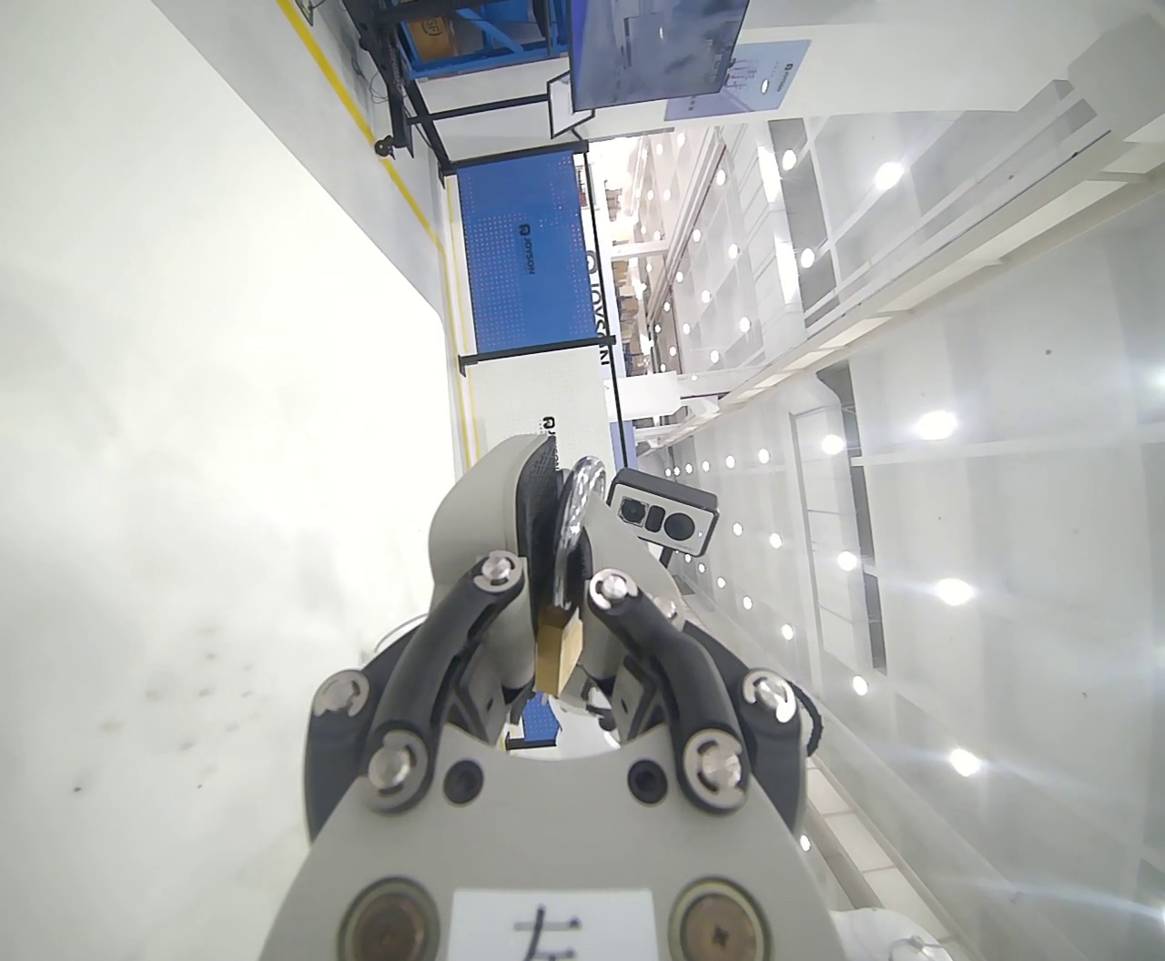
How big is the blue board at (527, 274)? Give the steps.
Real span ~ 129.1 cm
Opposite edges: (514, 159), (536, 345)
Span in pixels = sqrt((536 - 514)**2 + (345 - 159)**2) = 187 px
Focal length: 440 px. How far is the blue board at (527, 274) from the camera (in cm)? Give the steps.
Distance = focal length * real span / span in pixels = 440 * 129.1 / 187 = 303.8 cm
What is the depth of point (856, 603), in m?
6.394
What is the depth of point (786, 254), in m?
6.655
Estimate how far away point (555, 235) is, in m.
2.953
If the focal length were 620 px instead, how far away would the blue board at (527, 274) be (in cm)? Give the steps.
Distance = focal length * real span / span in pixels = 620 * 129.1 / 187 = 428.0 cm
